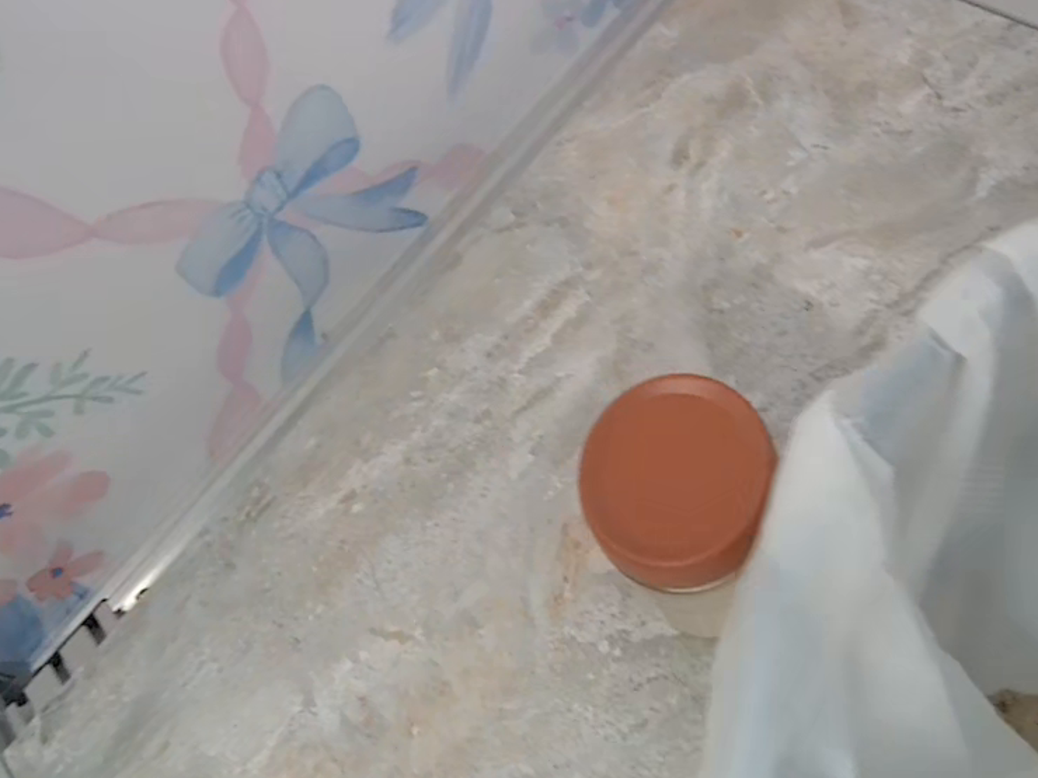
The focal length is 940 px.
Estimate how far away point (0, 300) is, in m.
0.50
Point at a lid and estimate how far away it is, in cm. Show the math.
Position in the image: (678, 463)
Edges: (647, 585), (699, 376)
Size in the image = sqrt((699 - 647)^2 + (585 - 376)^2) = 215 px
True size: about 8.3 cm
Distance from the camera = focal length * true size / size in the image = 940 * 8.3 / 215 = 36.3 cm
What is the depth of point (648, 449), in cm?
39.3
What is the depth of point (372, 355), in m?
0.61
